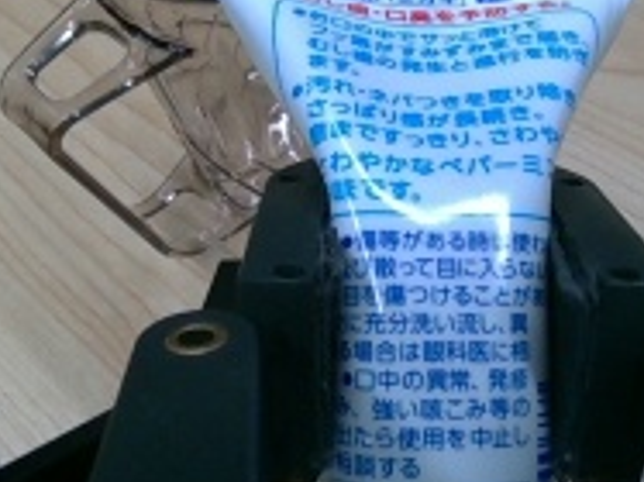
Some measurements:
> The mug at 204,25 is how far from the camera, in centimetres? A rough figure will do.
14 cm
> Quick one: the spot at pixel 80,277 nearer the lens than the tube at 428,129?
no
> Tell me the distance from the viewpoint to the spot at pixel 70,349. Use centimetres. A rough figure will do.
22 cm
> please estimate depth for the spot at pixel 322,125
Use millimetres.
93 mm
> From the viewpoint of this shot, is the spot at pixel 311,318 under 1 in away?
no
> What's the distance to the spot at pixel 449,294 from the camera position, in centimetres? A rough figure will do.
9 cm
